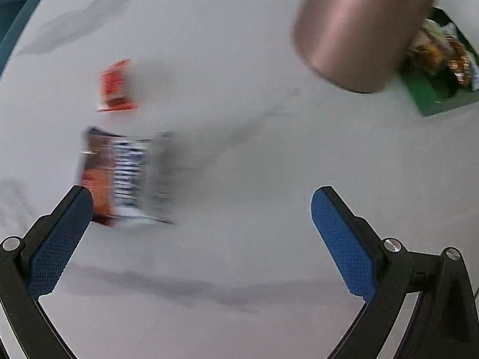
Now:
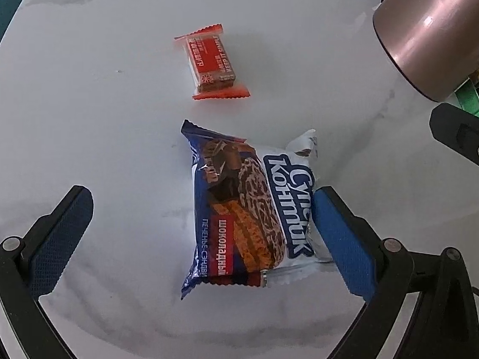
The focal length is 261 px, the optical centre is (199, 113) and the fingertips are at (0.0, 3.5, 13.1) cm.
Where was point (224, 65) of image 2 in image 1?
[119, 88]
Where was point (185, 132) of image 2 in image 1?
[89, 134]
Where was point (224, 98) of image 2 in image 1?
[117, 110]
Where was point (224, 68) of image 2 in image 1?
[119, 90]
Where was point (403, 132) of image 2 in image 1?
[296, 125]
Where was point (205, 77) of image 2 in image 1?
[107, 97]
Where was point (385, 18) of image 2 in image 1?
[302, 19]
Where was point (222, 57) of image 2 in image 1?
[118, 83]
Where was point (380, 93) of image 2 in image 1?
[281, 93]
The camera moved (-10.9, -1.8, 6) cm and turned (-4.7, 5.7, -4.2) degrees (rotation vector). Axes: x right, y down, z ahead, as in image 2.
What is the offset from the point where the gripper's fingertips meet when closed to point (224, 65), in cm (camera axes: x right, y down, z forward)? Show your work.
In image 1: (119, 88)
Lens distortion: small
Corrected for the turn = (119, 88) rotated by (4.7, -5.7, 4.2) degrees = (91, 58)
Parallax in x = 91 - 224 = -133 px
Pixels from centre = 91 - 199 = -108 px
Depth = (focal length * move right - pixels from centre * move ahead) / parallax = (261 * (-10.9) - (-108) * 6) / (-133) = (-2844.9 - (-648)) / (-133) = -2196.9 / (-133) = 16.5 cm
Right of the camera = (x - centre x) * depth / focal length = (224 - 199) * 16.5 / 261 = 1.6 cm
Down from the camera = (y - centre y) * depth / focal length = (65 - 113) * 16.5 / 261 = -3.0 cm
Offset = (right, down, depth) - fingertips = (1.6, -3.0, 16.5) - (0.0, 3.5, 13.1) = (1.6, -6.5, 3.4) cm
If I closed now, would that point be between the fingertips? no
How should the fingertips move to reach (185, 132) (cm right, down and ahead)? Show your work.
In image 1: (89, 134)
Lens distortion: too large to triangulate
Estimated depth ≈ 13.8 cm
Right of the camera = (x - centre x) * depth / focal length = (185 - 199) * 13.8 / 261 = -0.7 cm
Down from the camera = (y - centre y) * depth / focal length = (132 - 113) * 13.8 / 261 = 1.0 cm
Offset = (right, down, depth) - fingertips = (-0.7, 1.0, 13.8) - (0.0, 3.5, 13.1) = (-0.7, -2.5, 0.7) cm
If I closed now, would that point be between the fingertips? no
